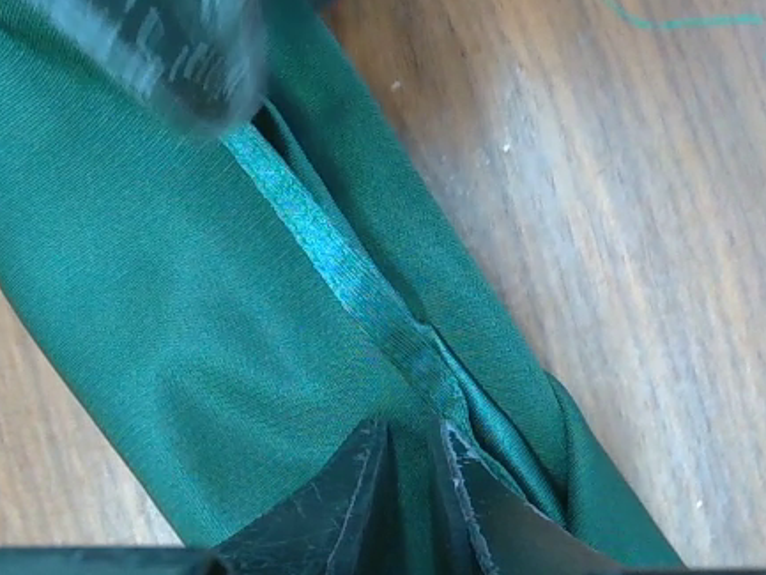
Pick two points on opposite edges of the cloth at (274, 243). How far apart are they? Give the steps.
True span: about 8.8 cm
Endpoints: (69, 386), (404, 154)
Span in pixels = sqrt((404 - 69)^2 + (386 - 154)^2) = 407 px
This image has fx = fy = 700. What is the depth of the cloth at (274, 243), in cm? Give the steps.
Depth = focal length * true span / span in pixels = 700 * 8.8 / 407 = 15.1 cm
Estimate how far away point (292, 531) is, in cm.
8.5
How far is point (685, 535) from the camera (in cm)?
15.4
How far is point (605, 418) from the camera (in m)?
0.155
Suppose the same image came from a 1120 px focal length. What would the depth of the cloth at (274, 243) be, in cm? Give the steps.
Depth = focal length * true span / span in pixels = 1120 * 8.8 / 407 = 24.2 cm
